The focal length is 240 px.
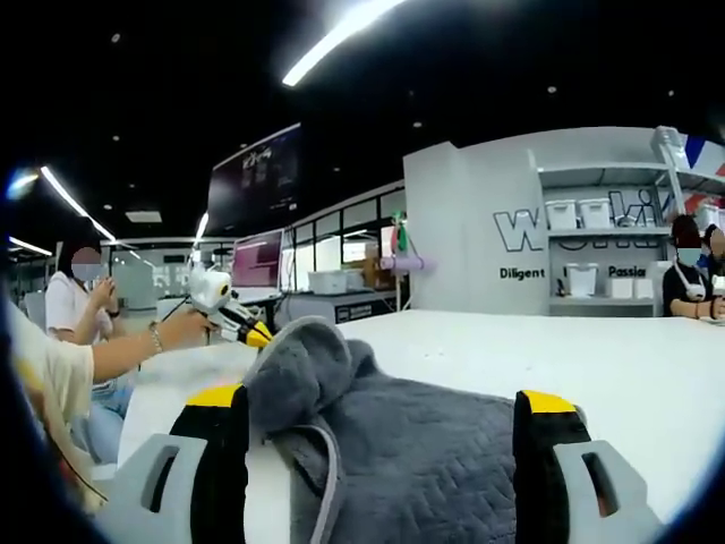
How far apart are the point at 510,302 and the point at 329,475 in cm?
264.5

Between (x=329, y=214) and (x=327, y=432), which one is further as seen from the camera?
(x=329, y=214)

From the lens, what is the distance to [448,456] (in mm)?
178

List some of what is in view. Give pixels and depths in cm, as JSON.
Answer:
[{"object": "towel", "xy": [419, 453], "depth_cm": 18.7}]

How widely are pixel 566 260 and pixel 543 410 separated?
2.597 meters

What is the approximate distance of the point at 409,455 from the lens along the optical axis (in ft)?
0.613

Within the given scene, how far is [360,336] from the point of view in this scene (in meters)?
0.722

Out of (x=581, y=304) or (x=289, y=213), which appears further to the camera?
(x=581, y=304)

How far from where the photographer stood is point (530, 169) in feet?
6.673

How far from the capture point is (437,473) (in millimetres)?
156

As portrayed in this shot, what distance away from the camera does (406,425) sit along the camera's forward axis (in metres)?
0.240

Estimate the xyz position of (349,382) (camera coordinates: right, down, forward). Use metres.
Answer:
(-0.038, 0.139, 0.317)

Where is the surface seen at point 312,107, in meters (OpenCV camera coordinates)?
(-0.719, -1.964, 2.068)

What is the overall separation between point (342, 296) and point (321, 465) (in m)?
2.264

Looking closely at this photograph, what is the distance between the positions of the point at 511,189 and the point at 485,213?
428 mm

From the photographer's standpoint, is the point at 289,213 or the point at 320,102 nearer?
the point at 289,213

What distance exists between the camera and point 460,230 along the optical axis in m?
2.590

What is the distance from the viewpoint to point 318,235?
5341 millimetres
